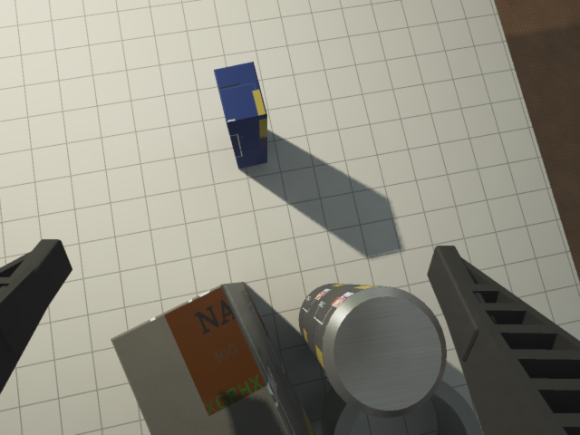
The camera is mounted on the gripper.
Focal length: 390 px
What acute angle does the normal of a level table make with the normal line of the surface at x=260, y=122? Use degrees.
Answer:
about 90°
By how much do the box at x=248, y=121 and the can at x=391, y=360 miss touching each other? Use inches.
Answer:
about 4.1 inches
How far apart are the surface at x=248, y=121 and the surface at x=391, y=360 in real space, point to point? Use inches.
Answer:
about 5.7 inches
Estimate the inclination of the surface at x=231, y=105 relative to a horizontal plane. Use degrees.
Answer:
about 0°
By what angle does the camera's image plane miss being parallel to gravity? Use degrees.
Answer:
about 80°
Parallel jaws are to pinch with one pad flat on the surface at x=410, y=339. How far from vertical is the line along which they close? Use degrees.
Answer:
about 0°
